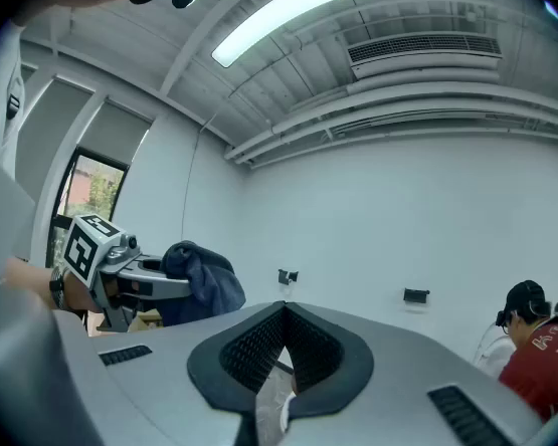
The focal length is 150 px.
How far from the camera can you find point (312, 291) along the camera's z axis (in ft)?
4.163

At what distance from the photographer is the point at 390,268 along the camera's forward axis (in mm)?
947

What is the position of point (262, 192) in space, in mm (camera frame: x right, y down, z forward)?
(-220, -417, 2038)

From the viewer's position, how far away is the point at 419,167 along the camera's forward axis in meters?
0.968

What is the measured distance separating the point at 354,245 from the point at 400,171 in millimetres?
787

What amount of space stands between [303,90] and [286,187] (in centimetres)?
110.2

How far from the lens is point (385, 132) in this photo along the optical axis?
1.118 metres

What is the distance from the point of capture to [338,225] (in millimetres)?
1300

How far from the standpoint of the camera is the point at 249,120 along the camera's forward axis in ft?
5.631

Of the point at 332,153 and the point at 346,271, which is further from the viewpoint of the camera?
the point at 332,153

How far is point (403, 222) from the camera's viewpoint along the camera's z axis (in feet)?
3.185

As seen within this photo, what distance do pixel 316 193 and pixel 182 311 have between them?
59.73 inches

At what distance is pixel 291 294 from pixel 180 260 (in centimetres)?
139.1

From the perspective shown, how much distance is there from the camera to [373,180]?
120.5cm

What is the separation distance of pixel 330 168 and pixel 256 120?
110.8 centimetres

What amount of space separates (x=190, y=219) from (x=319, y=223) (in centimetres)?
144.8

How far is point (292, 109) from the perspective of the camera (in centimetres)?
151.8

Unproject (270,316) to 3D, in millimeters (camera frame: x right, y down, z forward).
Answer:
(-6, 64, 93)

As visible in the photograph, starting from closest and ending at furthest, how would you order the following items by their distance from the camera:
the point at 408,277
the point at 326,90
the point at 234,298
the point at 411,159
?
the point at 234,298 < the point at 408,277 < the point at 411,159 < the point at 326,90

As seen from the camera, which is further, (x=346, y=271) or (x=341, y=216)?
(x=341, y=216)

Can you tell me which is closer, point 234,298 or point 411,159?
point 234,298

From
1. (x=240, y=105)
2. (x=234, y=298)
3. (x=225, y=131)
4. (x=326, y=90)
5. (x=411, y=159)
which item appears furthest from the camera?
(x=225, y=131)

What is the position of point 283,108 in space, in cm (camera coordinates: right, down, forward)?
(3.4, -135.0, 156.0)
